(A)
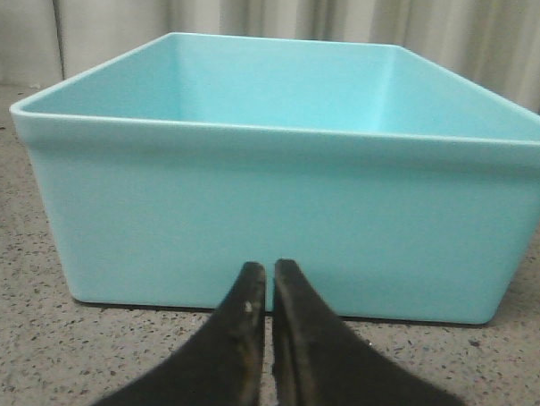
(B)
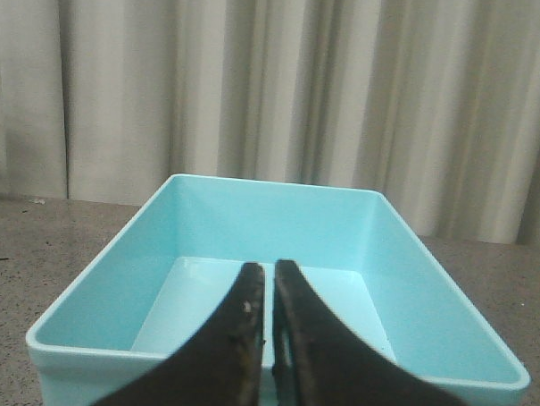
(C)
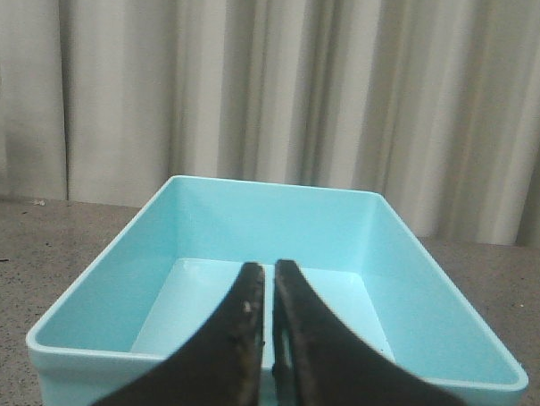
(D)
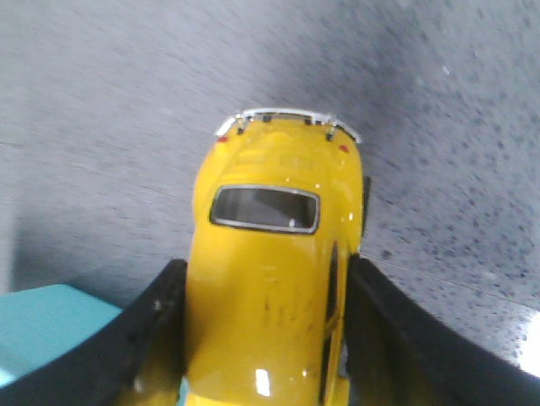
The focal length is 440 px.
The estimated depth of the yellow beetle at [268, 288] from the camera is four inches.
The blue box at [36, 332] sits nine inches from the camera.
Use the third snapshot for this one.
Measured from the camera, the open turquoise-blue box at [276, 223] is twenty inches away.
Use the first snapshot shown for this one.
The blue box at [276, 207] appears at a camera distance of eight inches.
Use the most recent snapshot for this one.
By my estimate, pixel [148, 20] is ten inches from the camera.
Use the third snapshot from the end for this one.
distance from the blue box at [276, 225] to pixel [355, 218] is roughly four inches
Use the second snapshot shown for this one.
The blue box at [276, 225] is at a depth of twenty inches.
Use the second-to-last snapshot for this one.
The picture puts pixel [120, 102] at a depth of twenty-five inches.
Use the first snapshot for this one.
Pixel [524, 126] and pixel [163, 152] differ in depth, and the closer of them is pixel [163, 152].
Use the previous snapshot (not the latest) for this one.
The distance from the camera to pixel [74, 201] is twenty-seven inches.
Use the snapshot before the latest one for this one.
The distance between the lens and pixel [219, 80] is twenty-five inches.
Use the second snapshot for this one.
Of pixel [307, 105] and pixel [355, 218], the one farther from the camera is pixel [307, 105].
